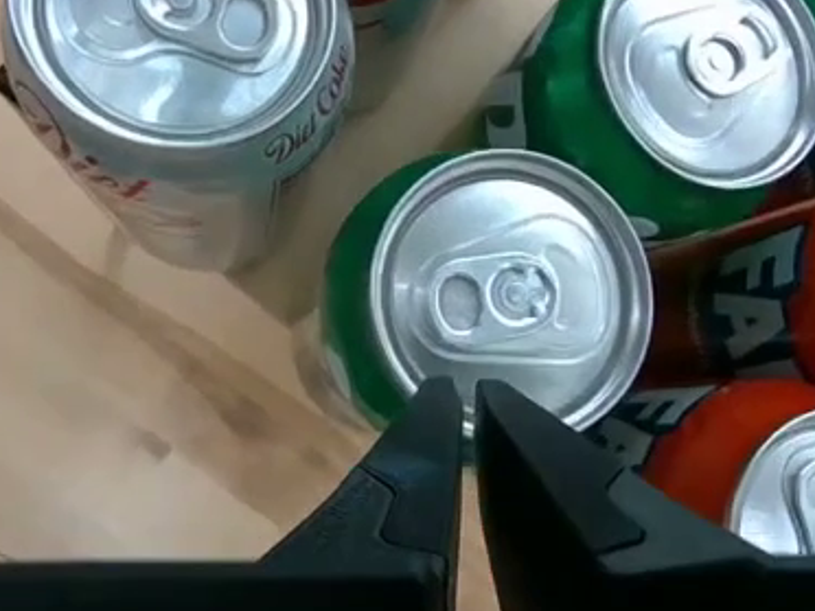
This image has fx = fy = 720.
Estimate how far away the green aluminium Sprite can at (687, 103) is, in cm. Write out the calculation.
Actual size ≈ 6.0 cm
Edges: (559, 0), (779, 177)
Apparent size = √((779 - 559)² + (177 - 0)²) = 282 px
Depth = focal length · actual size / apparent size = 720 · 6.0 / 282 = 15.3 cm
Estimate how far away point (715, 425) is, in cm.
15.4
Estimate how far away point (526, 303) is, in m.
0.131
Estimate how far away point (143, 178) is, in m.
0.127
